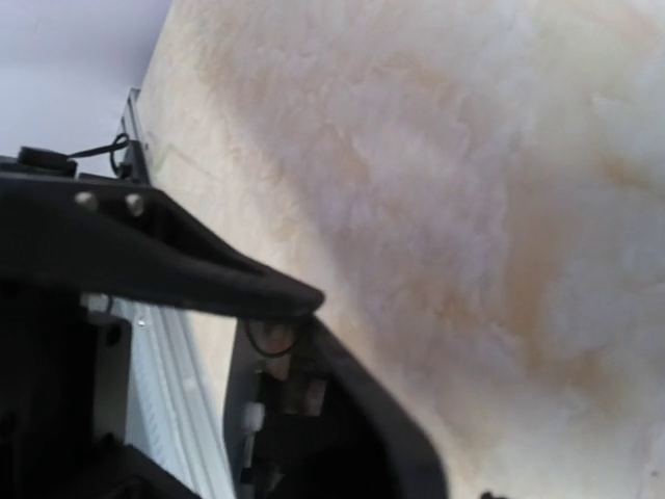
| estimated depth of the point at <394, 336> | 0.206 metres |
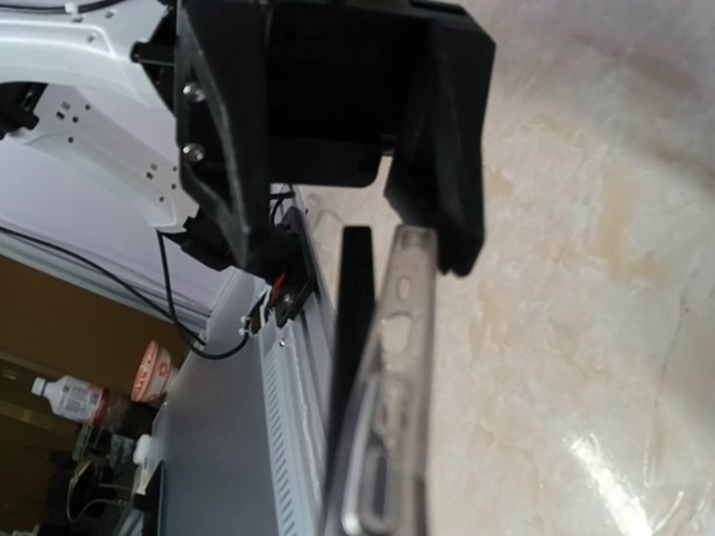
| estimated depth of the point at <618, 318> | 0.244 metres |
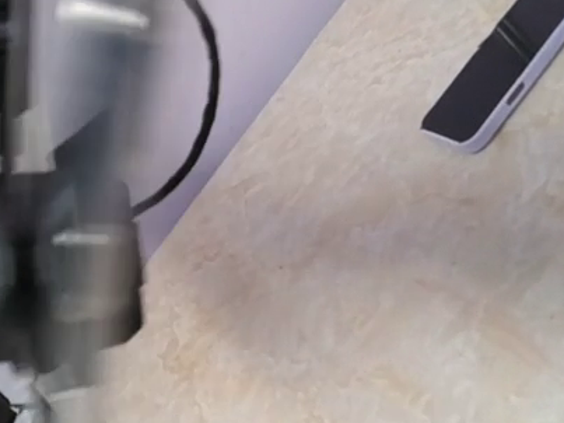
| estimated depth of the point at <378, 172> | 0.573 metres |
